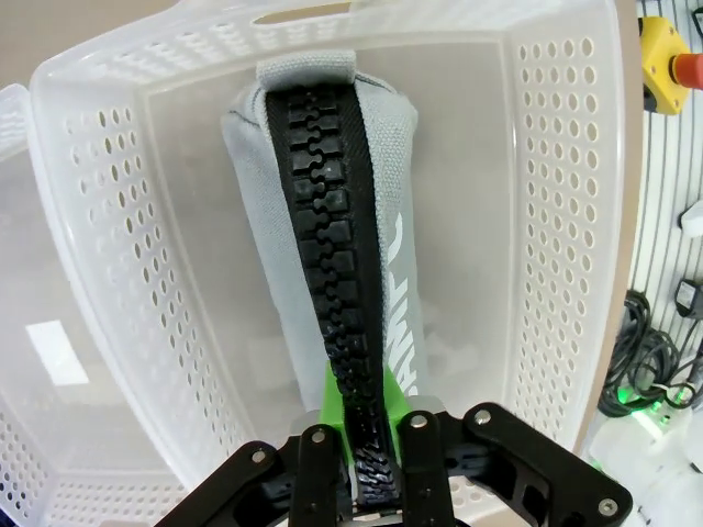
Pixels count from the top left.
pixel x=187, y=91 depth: 162 mm
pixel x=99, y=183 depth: 136 mm
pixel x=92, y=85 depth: 126 mm
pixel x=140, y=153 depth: 163 mm
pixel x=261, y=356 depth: 224 mm
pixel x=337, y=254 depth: 105 mm
